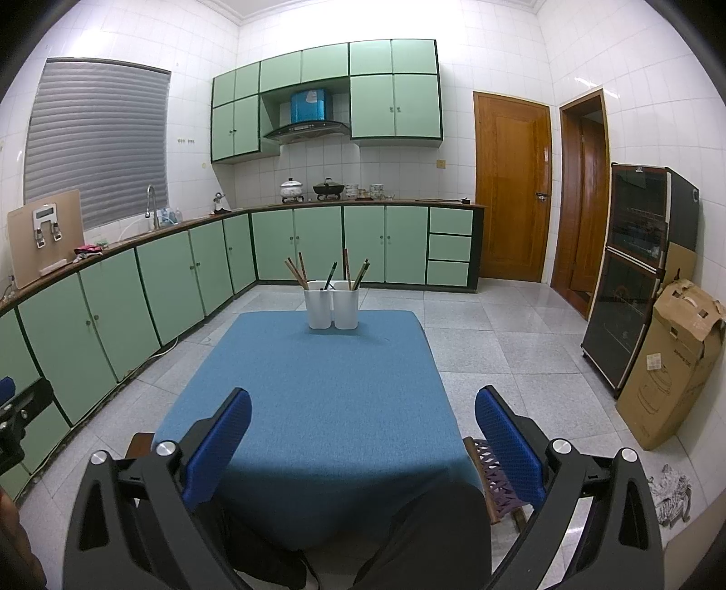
**Question:** In this image, which is closer: the surface at (499,388) or the surface at (431,310)?
**Answer:** The surface at (499,388) is nearer the lens.

**Question:** Quick one: depth of the surface at (461,266)? [meters]
**Answer:** Roughly 2.34 m.

**Question:** For this image, determine the depth of the surface at (523,292). [meters]
**Answer:** 2.46 m from the camera.

**Question:** I'd like to know the distance between the surface at (370,290) and the surface at (523,292). [meters]
**Answer:** ~1.54 m

**Question:** What's the z-distance of the surface at (370,290) from the camera? [meters]
**Answer:** Its depth is about 2.53 m.

